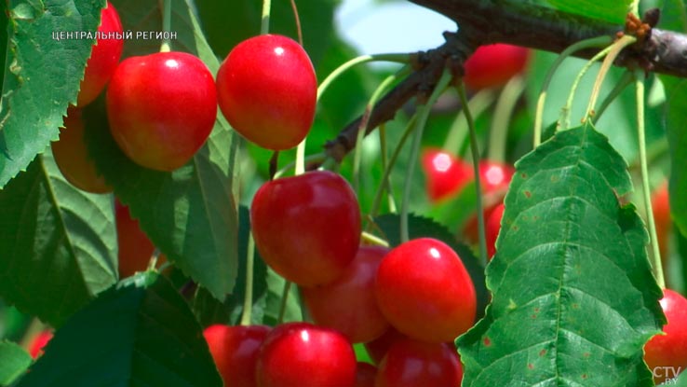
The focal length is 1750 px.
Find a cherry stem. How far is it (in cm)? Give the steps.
Pixel: (646, 182)
Opposite edges: (637, 72), (661, 288)
Size in the image = √((661 − 637)² + (288 − 72)²) = 217 px
Physical size ≈ 4.0 cm
Distance from the camera = focal length × physical size ÷ size in the image = 1750 × 4.0 ÷ 217 = 32.3 cm
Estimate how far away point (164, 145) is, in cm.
31.1
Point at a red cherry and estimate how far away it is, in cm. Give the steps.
Pixel: (161, 108)
Opposite edges: (151, 168), (172, 52)
Size in the image = √((172 − 151)² + (168 − 52)²) = 118 px
Physical size ≈ 2.1 cm
Distance from the camera = focal length × physical size ÷ size in the image = 1750 × 2.1 ÷ 118 = 31.1 cm
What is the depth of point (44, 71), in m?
0.29
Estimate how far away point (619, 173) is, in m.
0.31
